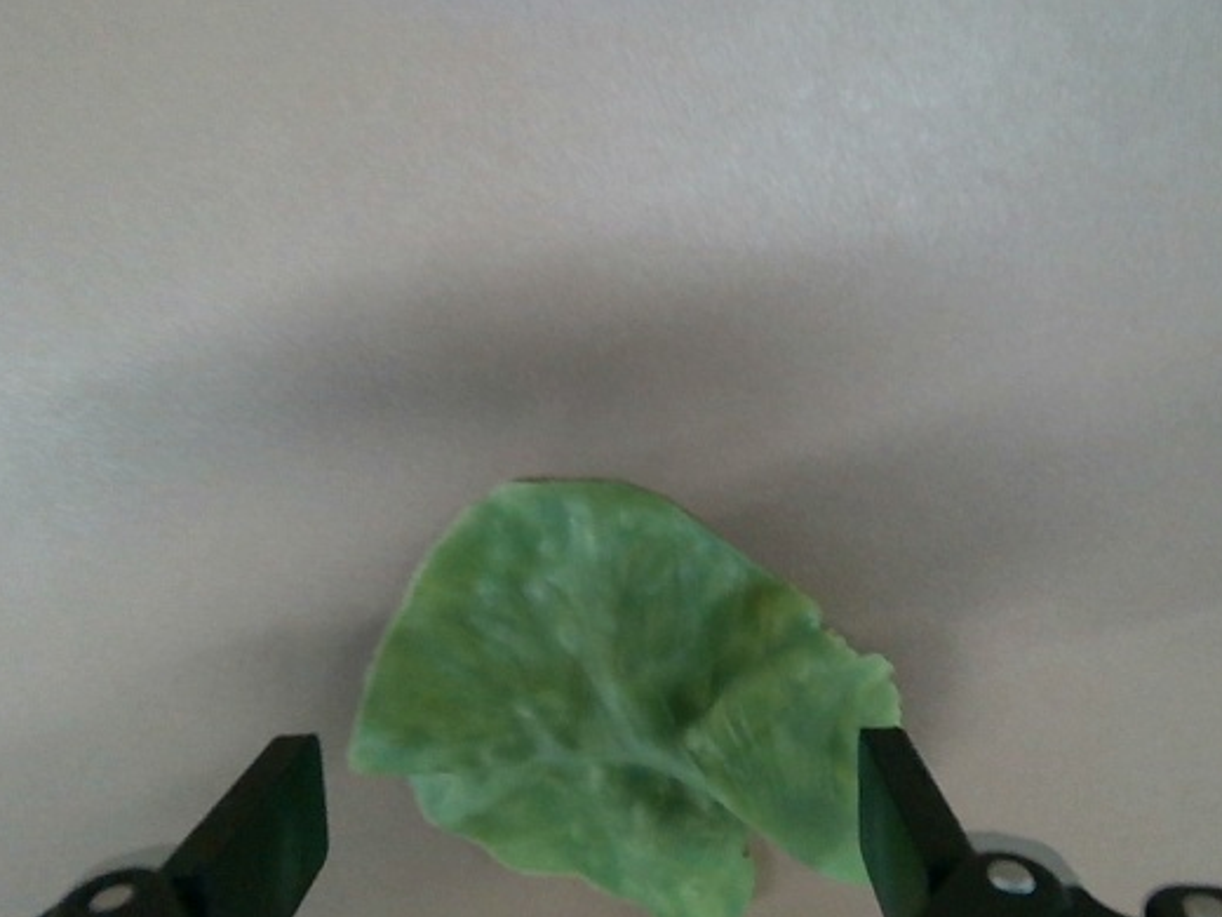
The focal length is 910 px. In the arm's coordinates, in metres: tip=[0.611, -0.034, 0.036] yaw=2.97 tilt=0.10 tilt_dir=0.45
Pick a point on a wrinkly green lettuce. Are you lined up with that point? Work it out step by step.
Wrinkly green lettuce: at (609, 701)
Going straight down, the gripper lands at: (616, 657)
Offset right in the picture ≈ -0.001 m
Offset up in the picture ≈ -0.010 m
Picture right, in the arm's axes = (cos(yaw), sin(yaw)) = (cos(2.97), sin(2.97)) = (-0.985, 0.171)
Picture up, in the arm's axes = (-sin(yaw), cos(yaw)) = (-0.171, -0.985)
Move = offset right × picture right + offset up × picture up = -0.001 × (-0.985, 0.171) + (-0.010) × (-0.171, -0.985) = (0.003, 0.010) m
Target = tip + move = (0.611, -0.034) + (0.003, 0.010) = (0.614, -0.024) m
Length of the move = √(0.003² + 0.010²) = 0.010 m
Lined up (within 0.02 m)? 0.010 < 0.02, so yes
